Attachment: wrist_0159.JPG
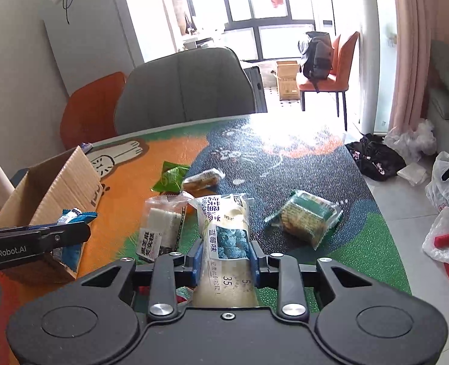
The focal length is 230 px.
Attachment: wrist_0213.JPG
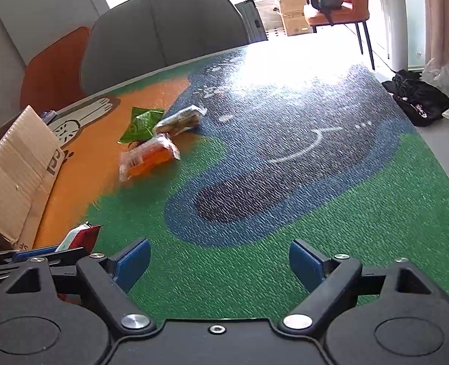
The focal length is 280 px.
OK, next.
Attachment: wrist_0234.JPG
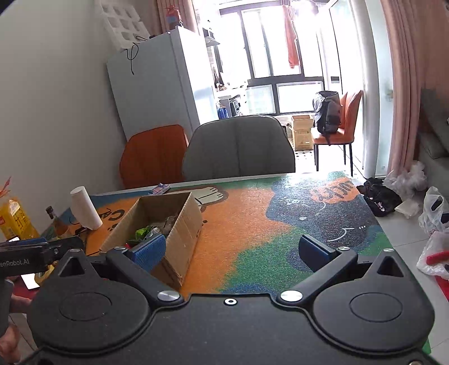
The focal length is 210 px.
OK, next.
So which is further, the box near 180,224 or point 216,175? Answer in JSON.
{"estimate": "point 216,175"}

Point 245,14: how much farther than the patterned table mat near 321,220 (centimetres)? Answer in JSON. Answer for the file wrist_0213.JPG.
{"estimate_cm": 86.4}

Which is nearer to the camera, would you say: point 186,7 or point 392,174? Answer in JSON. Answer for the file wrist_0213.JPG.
{"estimate": "point 392,174"}

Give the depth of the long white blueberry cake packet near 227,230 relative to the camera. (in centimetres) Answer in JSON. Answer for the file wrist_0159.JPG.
{"estimate_cm": 13.3}

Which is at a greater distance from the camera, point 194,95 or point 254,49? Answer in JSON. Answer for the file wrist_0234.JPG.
{"estimate": "point 254,49"}

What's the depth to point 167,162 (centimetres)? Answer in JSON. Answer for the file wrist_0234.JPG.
{"estimate_cm": 111.2}

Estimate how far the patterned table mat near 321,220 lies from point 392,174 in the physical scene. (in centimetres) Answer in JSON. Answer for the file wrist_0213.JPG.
{"estimate_cm": 7.0}

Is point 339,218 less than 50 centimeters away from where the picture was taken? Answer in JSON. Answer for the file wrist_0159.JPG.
{"estimate": true}

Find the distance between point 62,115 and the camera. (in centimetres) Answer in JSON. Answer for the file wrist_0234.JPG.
{"estimate_cm": 76.3}

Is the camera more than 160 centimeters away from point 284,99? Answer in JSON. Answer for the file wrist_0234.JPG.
{"estimate": true}

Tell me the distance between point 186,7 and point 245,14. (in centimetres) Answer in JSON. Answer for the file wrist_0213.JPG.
{"estimate_cm": 57.9}

